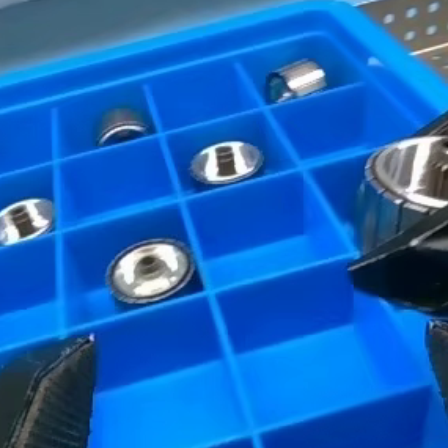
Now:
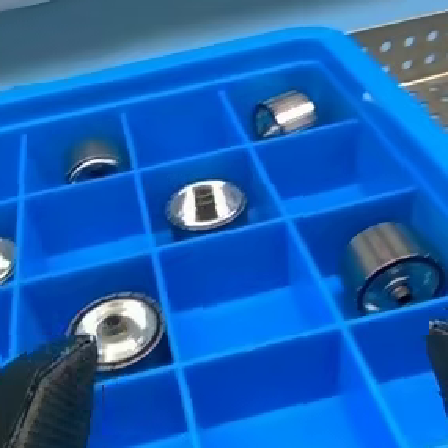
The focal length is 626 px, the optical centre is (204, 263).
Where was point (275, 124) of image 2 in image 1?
[288, 90]
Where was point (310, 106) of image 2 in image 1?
[320, 72]
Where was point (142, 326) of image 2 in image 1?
[173, 267]
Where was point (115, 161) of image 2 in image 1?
[141, 127]
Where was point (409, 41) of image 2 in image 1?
[411, 12]
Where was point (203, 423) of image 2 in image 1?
[232, 347]
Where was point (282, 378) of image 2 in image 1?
[302, 304]
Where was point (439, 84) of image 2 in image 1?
[442, 52]
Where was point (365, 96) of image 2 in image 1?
[371, 61]
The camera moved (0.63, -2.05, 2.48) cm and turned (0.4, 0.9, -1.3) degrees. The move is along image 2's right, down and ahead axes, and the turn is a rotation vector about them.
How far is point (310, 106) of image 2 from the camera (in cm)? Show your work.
Match in image 1: (320, 72)
Lens distortion: small
Corrected for the turn = (320, 72) rotated by (-0.4, -0.9, 1.3) degrees = (314, 80)
Disparity in y = 80 - 106 = -26 px
Pixels from centre = 80 - 263 = -183 px
Depth = (focal length * move down - pixels from centre * move ahead) / disparity = (626 * (-2.05) - (-183) * 2.48) / (-26) = (-1283.3 - (-453.84)) / (-26) = -829.46 / (-26) = 31.9 cm
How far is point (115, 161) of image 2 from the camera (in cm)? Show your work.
Match in image 1: (141, 127)
Lens distortion: small
Corrected for the turn = (141, 127) rotated by (-0.4, -0.9, 1.3) degrees = (134, 130)
Disparity in y = 130 - 161 = -31 px
Pixels from centre = 130 - 263 = -133 px
Depth = (focal length * move down - pixels from centre * move ahead) / disparity = (626 * (-2.05) - (-133) * 2.48) / (-31) = (-1283.3 - (-329.84)) / (-31) = -953.46 / (-31) = 30.8 cm
